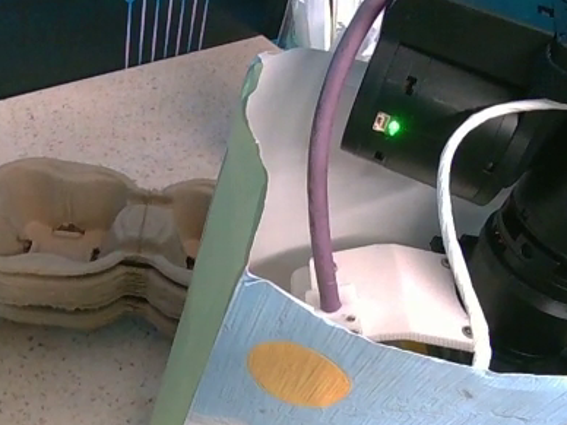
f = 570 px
Measured from the camera, pixel (120, 270) is 35.5 cm away.
Pixel (50, 174) lies at roughly 39.6 cm from the camera.
Looking through the camera, pixel (311, 418) is about 17.3 cm away.
